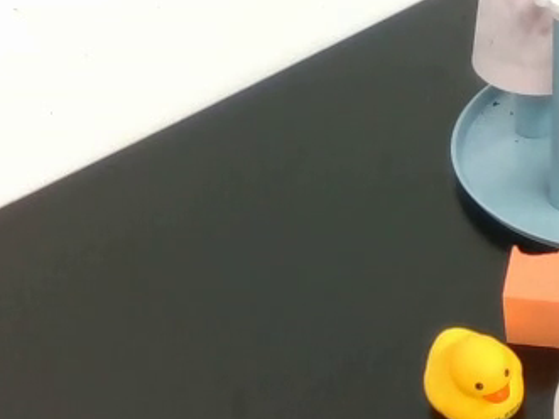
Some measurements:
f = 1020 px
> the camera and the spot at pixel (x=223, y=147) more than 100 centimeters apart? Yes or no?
No.
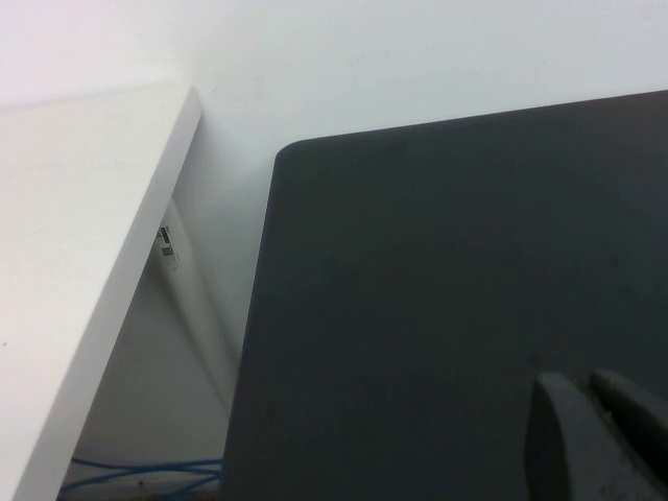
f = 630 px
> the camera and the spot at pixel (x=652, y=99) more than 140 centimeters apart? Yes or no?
No.
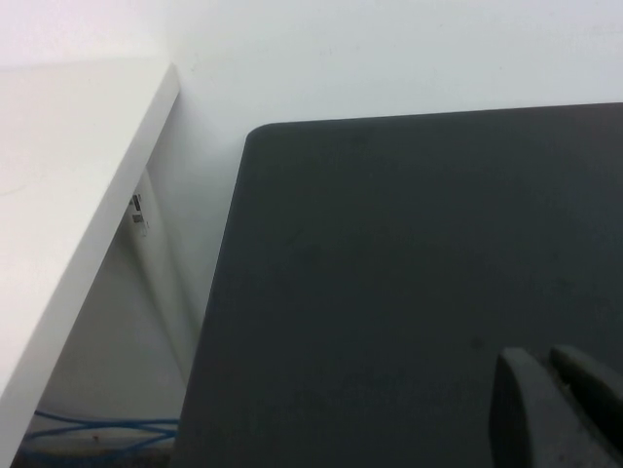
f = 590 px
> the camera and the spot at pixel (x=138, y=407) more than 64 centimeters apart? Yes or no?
Yes.
